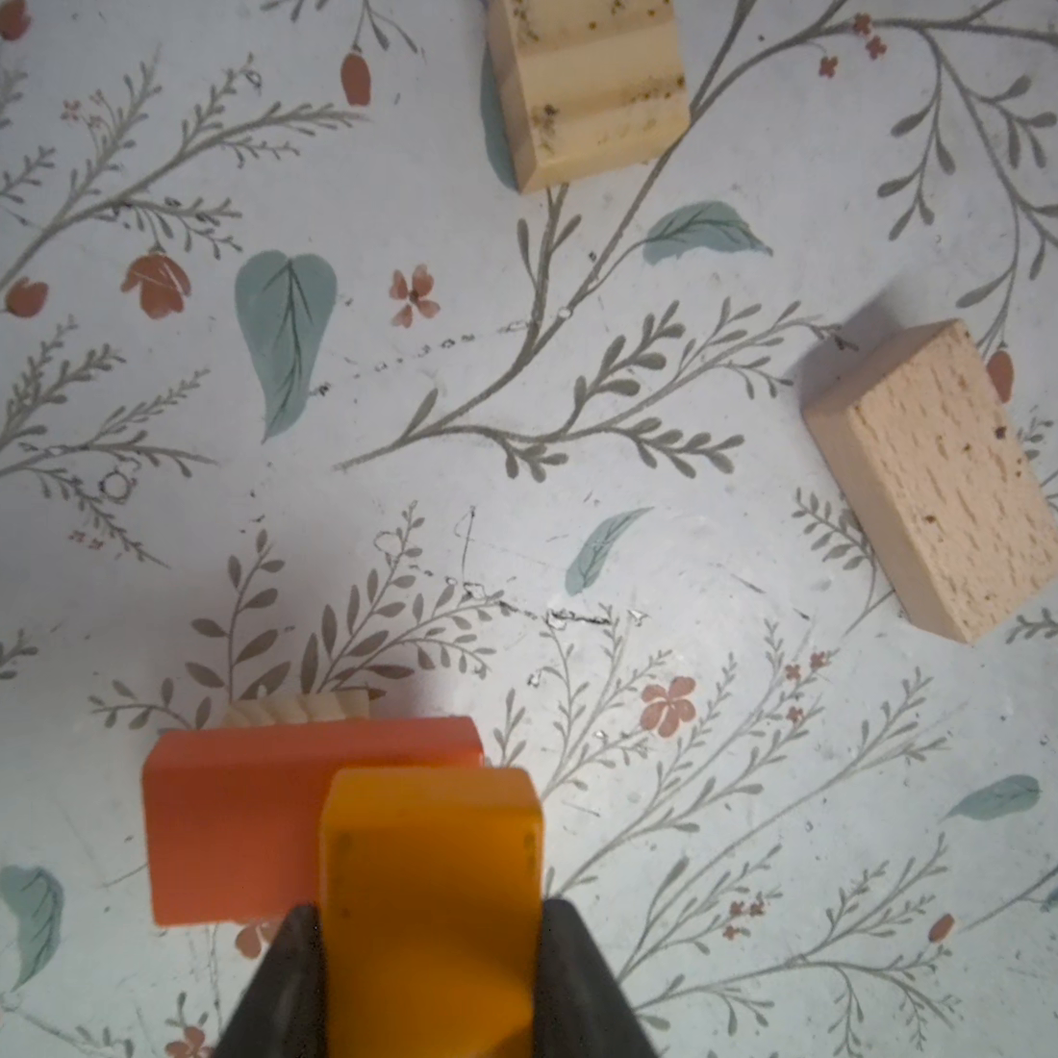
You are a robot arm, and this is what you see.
Prompt: Of the orange block at (431,843) and the tan cube at (912,426), which lies nearer to the camera? Answer in a sentence.
Response: Looking at the orange block at (431,843) and the tan cube at (912,426), the camera sits closer to the orange block.

Prompt: Measure the tan cube at (912,426) for me, longest side. Answer in a sentence.
Response: The longest measurement of the tan cube at (912,426) is around 0.062 meters.

